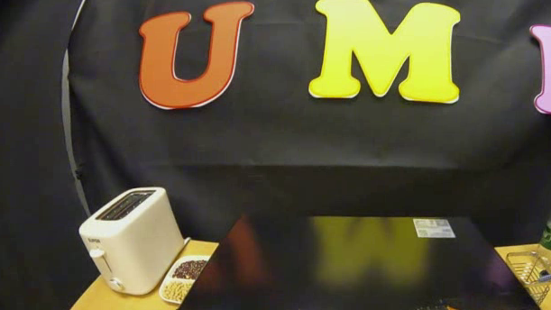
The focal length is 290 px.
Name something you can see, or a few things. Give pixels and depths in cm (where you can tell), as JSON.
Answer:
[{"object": "black electric oven", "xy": [368, 269], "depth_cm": 21.7}, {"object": "white toaster", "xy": [132, 237]}, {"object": "wire basket", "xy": [534, 266]}]

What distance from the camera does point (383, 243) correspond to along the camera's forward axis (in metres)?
0.253

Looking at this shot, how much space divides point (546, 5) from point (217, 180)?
0.956 meters

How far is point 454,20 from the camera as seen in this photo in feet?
1.607

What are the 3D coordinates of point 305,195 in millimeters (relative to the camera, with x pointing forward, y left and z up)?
(624, -65, -99)

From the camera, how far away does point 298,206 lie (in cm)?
63.1

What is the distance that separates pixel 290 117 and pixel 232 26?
0.922 feet

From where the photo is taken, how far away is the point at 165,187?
2.257ft

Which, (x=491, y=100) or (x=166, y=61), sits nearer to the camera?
(x=491, y=100)

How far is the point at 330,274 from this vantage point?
22.1 centimetres

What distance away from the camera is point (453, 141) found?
533mm

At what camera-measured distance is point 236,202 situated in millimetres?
659

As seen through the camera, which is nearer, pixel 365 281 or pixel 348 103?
pixel 365 281

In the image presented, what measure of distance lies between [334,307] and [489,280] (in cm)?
13.6

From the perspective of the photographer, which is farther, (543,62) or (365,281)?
(543,62)

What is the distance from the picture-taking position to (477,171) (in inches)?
20.75

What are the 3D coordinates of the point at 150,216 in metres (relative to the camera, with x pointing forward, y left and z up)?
(0.506, 0.250, -0.116)

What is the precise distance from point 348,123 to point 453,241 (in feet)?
1.276
